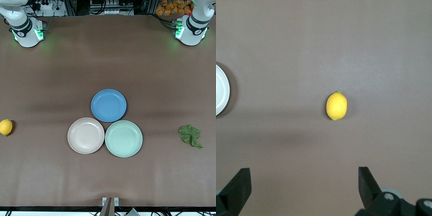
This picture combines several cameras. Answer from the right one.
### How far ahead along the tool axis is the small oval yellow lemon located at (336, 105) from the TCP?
approximately 390 millimetres

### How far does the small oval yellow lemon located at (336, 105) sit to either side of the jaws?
74 millimetres right

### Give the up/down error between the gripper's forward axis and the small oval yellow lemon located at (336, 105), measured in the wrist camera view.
6 millimetres up

